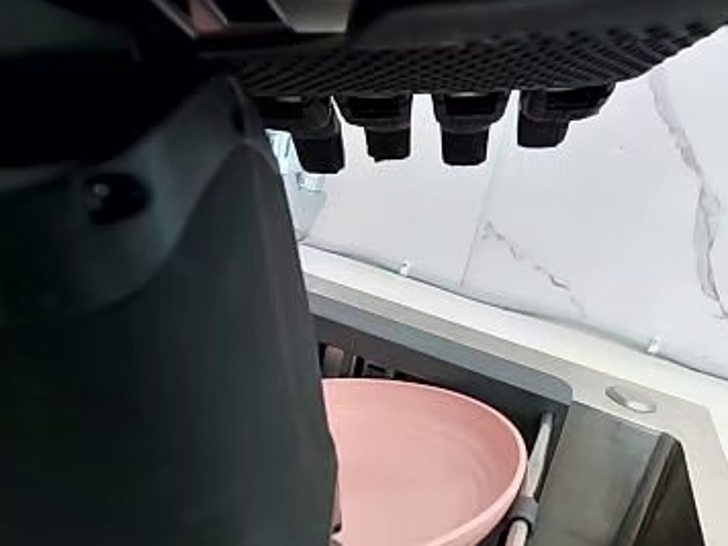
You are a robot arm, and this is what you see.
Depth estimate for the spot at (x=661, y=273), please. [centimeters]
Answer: Close to 46 cm.
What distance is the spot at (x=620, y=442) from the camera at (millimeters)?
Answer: Roughly 328 mm.
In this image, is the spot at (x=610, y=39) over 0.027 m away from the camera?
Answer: Yes
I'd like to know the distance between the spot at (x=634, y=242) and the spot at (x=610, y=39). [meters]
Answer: approx 0.44 m
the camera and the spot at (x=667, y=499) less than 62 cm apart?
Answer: Yes
